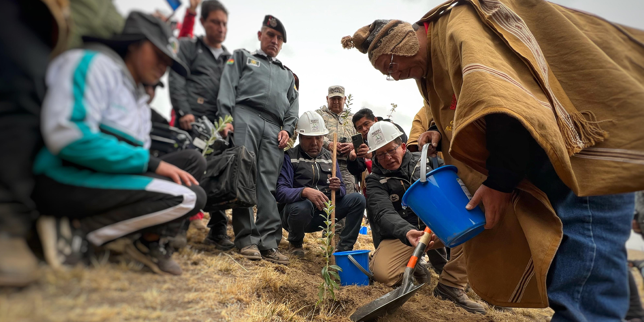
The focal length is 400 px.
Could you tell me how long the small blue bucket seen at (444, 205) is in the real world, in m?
0.30 metres
